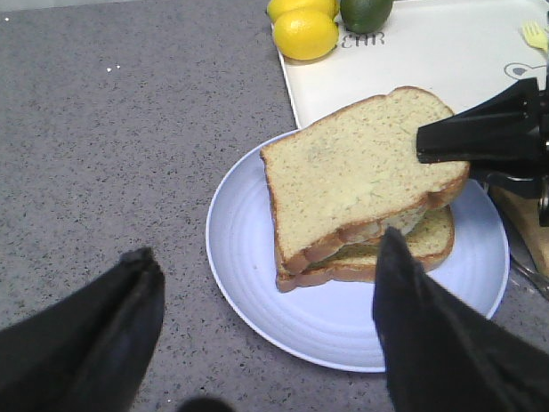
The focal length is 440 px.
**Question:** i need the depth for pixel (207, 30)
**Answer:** 0.581 meters.

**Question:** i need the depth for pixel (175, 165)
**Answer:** 0.420 meters.

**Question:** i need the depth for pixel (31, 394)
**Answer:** 0.064 meters.

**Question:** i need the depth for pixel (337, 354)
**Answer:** 0.289 meters.

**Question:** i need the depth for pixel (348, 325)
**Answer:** 0.312 meters.

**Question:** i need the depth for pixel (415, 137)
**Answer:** 0.304 meters.

